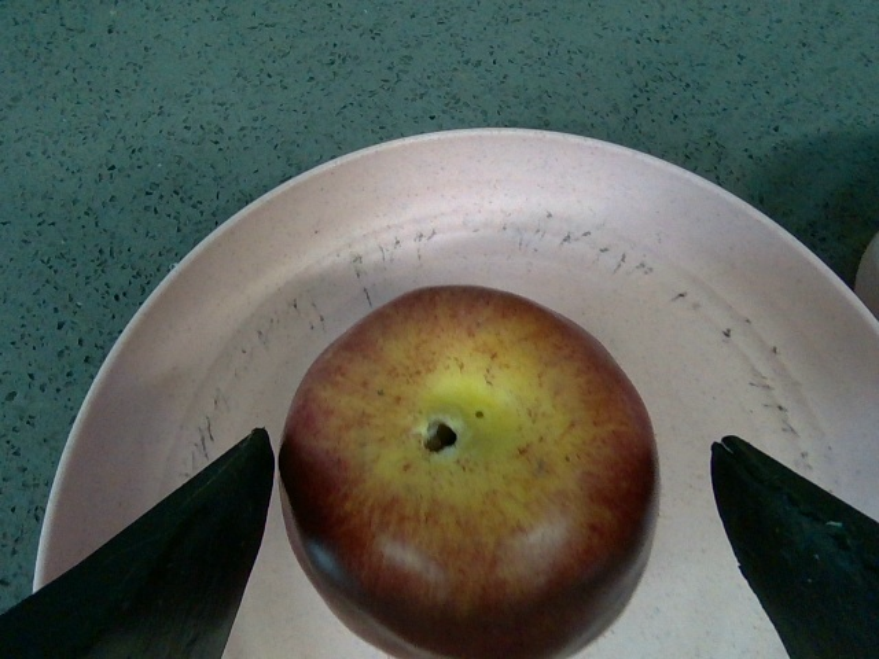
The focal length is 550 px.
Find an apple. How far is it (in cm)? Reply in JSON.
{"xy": [467, 461], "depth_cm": 8.5}
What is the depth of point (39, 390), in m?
0.163
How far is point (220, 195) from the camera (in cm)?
18.9
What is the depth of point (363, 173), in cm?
16.7
